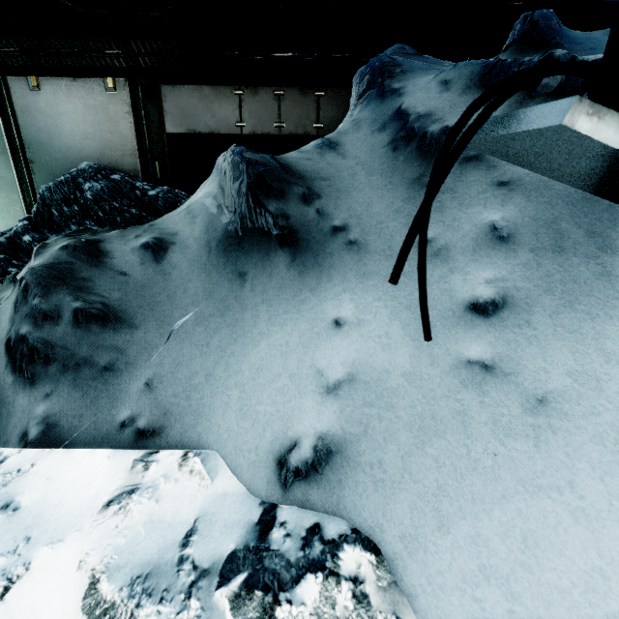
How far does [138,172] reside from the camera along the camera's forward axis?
174 inches

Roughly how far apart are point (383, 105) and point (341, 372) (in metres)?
1.93

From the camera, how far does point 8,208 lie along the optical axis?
15.0 feet

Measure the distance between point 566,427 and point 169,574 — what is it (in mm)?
1119

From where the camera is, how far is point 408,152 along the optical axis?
175 centimetres

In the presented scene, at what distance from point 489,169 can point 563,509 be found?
4.35 ft

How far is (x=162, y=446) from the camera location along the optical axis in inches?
52.7

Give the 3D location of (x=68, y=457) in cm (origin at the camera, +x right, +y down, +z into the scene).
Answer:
(-94, 58, 121)

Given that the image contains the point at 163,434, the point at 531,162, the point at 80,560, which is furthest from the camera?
the point at 163,434

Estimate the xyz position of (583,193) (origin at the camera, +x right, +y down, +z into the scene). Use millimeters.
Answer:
(1029, -434, 1161)

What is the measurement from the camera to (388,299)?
133 centimetres

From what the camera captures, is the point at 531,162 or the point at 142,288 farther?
the point at 142,288

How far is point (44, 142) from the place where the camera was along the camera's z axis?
4.30 metres

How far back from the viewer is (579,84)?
4.19ft

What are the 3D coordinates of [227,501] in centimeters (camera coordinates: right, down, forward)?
(-27, 64, 104)

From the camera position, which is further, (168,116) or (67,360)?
(168,116)

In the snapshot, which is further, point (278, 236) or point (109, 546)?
point (278, 236)

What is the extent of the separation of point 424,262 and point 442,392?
18.8 inches

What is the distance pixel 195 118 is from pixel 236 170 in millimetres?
2982

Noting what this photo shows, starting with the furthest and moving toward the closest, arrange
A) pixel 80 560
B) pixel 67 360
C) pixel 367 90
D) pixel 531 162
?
pixel 367 90 → pixel 67 360 → pixel 80 560 → pixel 531 162

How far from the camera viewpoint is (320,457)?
101 centimetres

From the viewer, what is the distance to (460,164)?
4.97 feet

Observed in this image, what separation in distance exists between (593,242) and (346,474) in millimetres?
1154
